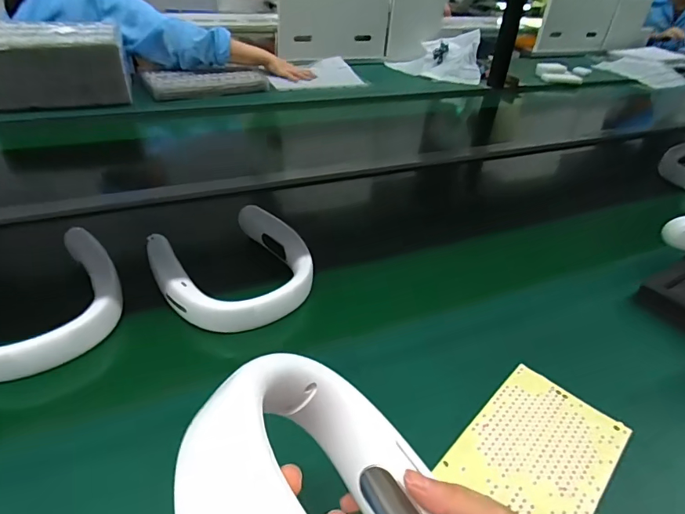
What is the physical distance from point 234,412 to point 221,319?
13.36 inches

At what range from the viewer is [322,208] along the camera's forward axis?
6.699 feet

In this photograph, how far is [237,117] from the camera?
144.4 cm

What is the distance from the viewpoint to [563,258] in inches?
29.98

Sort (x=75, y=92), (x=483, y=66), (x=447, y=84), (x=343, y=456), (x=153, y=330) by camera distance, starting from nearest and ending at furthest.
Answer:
(x=343, y=456) → (x=153, y=330) → (x=75, y=92) → (x=447, y=84) → (x=483, y=66)

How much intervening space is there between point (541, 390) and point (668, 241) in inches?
14.48

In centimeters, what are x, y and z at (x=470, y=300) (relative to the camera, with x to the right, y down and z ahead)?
(27.6, 9.4, 94.5)

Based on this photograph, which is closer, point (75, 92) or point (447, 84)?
point (75, 92)

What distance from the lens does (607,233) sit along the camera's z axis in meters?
0.682

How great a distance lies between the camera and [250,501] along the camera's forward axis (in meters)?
0.151

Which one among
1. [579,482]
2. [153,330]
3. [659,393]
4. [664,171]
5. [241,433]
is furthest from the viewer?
[664,171]

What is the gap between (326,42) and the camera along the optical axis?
1542mm

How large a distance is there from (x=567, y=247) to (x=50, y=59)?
119.3 centimetres

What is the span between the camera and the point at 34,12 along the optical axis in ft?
4.149

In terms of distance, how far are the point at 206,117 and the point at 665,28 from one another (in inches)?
91.51

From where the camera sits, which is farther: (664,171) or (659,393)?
(664,171)

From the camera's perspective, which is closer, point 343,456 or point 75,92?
point 343,456

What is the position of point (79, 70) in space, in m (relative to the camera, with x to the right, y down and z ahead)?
(-0.637, -0.451, 1.061)

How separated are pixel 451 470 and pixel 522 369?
15.2 cm

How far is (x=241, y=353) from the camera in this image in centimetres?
53.9

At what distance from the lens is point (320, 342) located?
0.561m

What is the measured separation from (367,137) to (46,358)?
1630 mm

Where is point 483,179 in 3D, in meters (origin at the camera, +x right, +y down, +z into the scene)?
(0.575, -0.314, 1.782)
